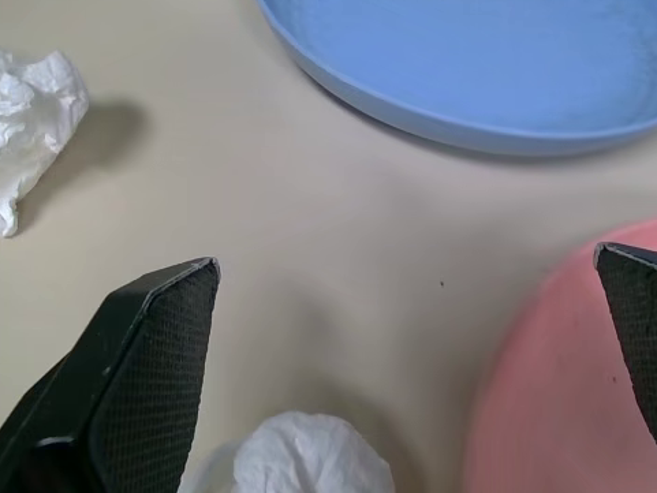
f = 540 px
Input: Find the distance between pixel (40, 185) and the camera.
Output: roughly 17.7 cm
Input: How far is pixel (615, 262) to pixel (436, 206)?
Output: roughly 9.7 cm
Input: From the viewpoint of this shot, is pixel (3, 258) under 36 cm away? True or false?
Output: true
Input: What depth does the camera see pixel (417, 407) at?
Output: roughly 14.2 cm
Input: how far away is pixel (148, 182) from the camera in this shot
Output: roughly 18.2 cm
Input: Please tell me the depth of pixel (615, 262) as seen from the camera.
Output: roughly 9.4 cm
